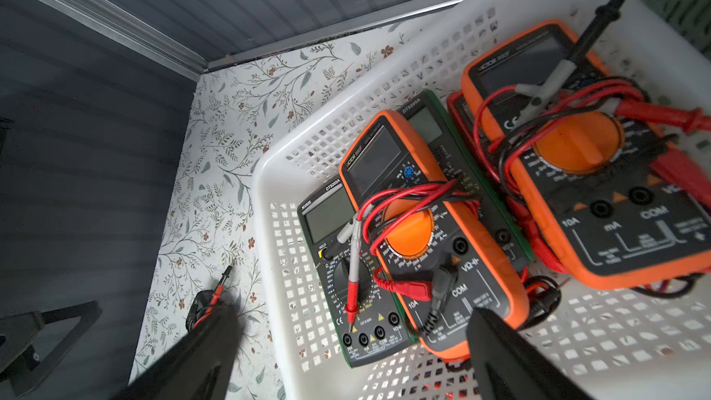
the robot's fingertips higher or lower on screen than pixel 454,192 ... lower
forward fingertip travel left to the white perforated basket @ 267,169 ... 223mm
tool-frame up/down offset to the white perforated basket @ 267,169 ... down 49mm
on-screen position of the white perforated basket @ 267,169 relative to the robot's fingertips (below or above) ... above
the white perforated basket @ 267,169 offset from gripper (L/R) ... left 108mm
